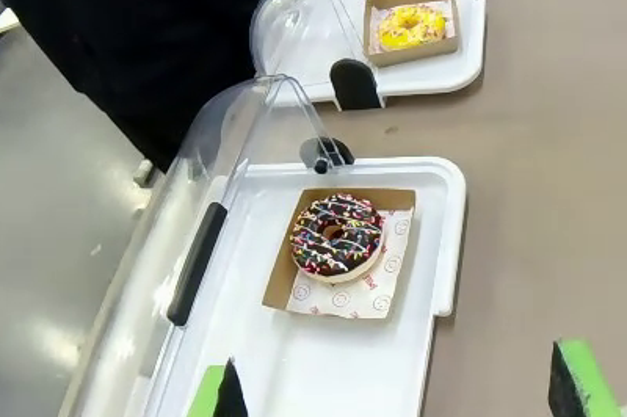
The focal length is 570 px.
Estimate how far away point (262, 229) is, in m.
0.623
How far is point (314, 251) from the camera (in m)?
0.547
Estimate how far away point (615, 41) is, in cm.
67.1
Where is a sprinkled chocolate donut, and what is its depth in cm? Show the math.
Position in the image: (336, 237)
Endpoints: (290, 237), (381, 237)
Size in pixels = 381 - 290 = 91 px
Actual size ≈ 9.3 cm
Distance from the camera = focal length · actual size / size in pixels = 570 · 9.3 / 91 = 58.3 cm
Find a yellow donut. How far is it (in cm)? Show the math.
Position in the image: (411, 25)
Endpoints: (379, 31), (444, 21)
Size in pixels = √((444 - 379)² + (31 - 21)²) = 66 px
Actual size ≈ 8.9 cm
Distance from the camera = focal length · actual size / size in pixels = 570 · 8.9 / 66 = 76.9 cm
